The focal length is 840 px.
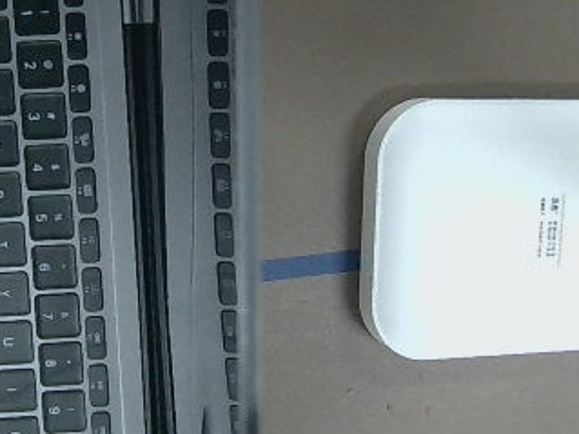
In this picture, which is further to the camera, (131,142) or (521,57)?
(521,57)

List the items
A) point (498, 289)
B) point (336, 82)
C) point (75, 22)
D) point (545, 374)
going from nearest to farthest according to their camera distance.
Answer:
point (75, 22) < point (336, 82) < point (498, 289) < point (545, 374)

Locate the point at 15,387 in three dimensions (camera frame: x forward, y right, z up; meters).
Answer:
(0.345, -0.114, -0.072)

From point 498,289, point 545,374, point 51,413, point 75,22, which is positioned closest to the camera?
point 75,22

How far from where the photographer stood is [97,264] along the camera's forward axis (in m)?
0.35

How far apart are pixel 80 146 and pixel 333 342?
5.93 inches

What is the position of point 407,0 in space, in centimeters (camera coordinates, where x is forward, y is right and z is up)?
(38.7, 5.3, 9.8)

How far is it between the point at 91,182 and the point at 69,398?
0.09 metres

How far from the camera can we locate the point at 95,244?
34.6 centimetres

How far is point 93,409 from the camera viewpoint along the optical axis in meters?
0.36

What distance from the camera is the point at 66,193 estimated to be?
339mm

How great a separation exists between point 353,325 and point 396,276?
0.109 feet

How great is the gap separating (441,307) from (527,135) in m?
0.09

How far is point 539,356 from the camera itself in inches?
17.33

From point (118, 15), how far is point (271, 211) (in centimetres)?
11.0

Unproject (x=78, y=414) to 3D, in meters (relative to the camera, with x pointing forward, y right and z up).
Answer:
(0.356, -0.090, -0.085)

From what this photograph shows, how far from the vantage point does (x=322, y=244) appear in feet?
1.29

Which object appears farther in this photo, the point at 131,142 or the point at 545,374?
the point at 545,374

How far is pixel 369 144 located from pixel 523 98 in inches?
3.22

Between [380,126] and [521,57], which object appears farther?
[521,57]

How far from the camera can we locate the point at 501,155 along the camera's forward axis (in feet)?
1.31

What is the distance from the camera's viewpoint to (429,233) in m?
0.39

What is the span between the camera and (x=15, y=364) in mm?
343
